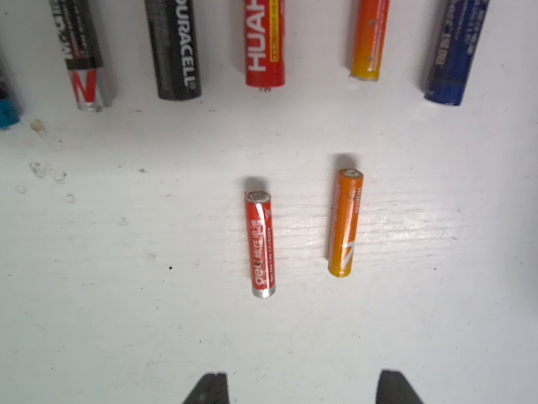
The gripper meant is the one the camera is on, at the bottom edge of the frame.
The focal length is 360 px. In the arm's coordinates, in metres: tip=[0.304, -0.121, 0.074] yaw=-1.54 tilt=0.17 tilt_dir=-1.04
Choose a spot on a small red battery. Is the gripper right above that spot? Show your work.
Small red battery: pixel (261, 243)
Going straight down, the gripper lands at: (284, 250)
Gap right in the image ≈ -0.009 m
Gap up in the image ≈ 0.010 m
Image right, in the arm's axes = (cos(yaw), sin(yaw)) = (cos(-1.54), sin(-1.54)) = (0.031, -1.000)
Image up, in the arm's axes = (-sin(yaw), cos(yaw)) = (1.000, 0.031)
Move = gap right × image right + gap up × image up = -0.009 × (0.031, -1.000) + 0.010 × (1.000, 0.031) = (0.010, 0.009) m
Goal = tip + move = (0.304, -0.121) + (0.010, 0.009) = (0.314, -0.112) m
Distance to move = √(0.010² + 0.009²) = 0.013 m
Lined up (within 0.02 m)? 0.013 < 0.02, so yes
